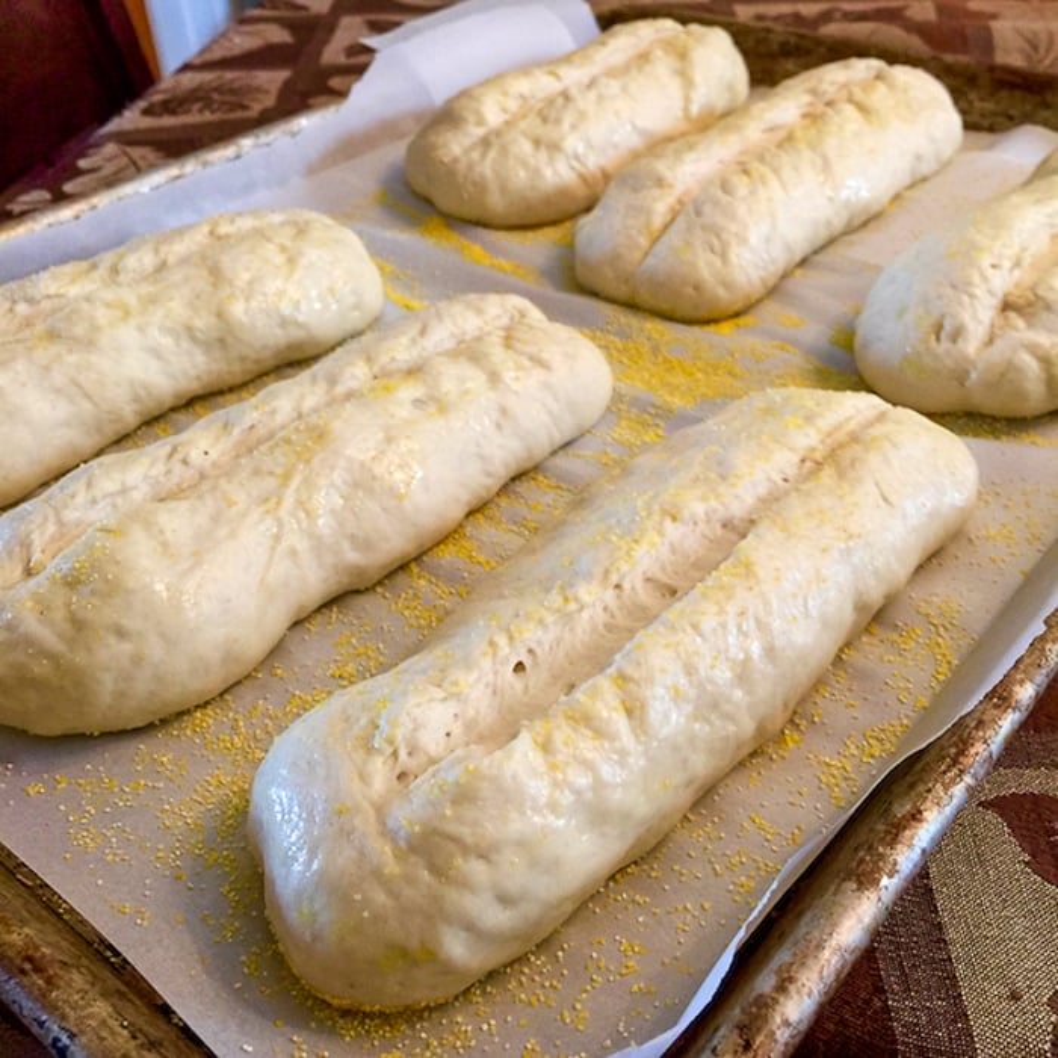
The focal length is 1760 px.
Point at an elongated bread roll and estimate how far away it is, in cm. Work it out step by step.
Position in the image: (588, 692)
Opposite edges: (286, 946), (927, 420)
Size in the image = sqrt((927 - 286)^2 + (946 - 420)^2) = 829 px
Actual size ≈ 15.5 cm
Distance = focal length * actual size / size in the image = 1760 * 15.5 / 829 = 32.9 cm
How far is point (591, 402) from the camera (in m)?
0.432
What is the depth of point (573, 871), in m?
0.310
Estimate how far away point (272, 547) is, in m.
0.371
